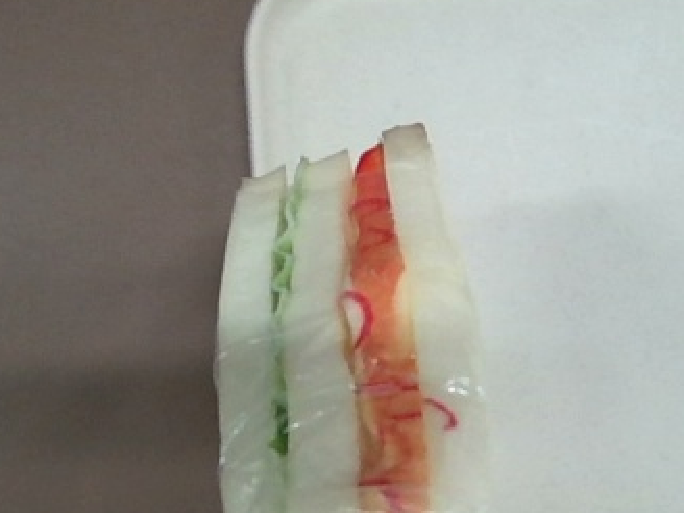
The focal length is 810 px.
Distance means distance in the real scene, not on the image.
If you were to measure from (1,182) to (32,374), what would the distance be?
0.223ft

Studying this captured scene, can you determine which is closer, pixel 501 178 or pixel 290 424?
pixel 290 424

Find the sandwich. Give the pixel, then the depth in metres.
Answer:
(353,441), 0.132 metres

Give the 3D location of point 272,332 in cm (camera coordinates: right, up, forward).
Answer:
(-1.3, -1.5, 15.7)

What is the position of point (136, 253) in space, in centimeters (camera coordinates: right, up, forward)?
(-7.1, 0.0, 29.4)

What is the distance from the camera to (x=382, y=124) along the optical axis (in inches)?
11.10

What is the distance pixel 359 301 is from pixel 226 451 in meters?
0.037

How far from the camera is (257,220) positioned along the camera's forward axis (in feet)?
0.600

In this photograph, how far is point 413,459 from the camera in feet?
0.423

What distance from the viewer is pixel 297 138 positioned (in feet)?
0.935

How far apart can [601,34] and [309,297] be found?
171 millimetres

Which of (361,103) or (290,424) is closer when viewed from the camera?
(290,424)

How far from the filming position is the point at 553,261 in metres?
0.275

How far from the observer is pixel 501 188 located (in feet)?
0.909

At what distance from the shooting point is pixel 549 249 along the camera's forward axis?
27.5 cm

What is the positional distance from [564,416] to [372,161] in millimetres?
137

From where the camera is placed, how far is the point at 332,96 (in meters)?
0.284

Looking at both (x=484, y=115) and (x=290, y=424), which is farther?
(x=484, y=115)
